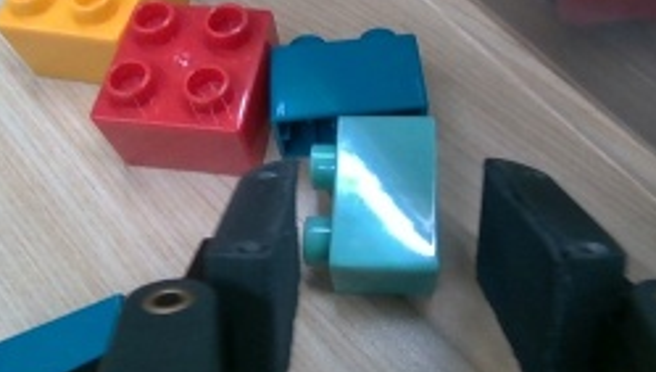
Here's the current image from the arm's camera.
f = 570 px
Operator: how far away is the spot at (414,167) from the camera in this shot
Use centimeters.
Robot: 9.3 centimetres.
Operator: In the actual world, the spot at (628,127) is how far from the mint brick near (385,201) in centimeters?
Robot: 6.7 centimetres.
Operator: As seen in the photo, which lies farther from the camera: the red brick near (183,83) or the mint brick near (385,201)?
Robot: The red brick.
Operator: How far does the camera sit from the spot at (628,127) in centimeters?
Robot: 12.3 centimetres.
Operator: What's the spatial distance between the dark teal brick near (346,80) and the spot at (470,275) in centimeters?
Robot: 4.6 centimetres.
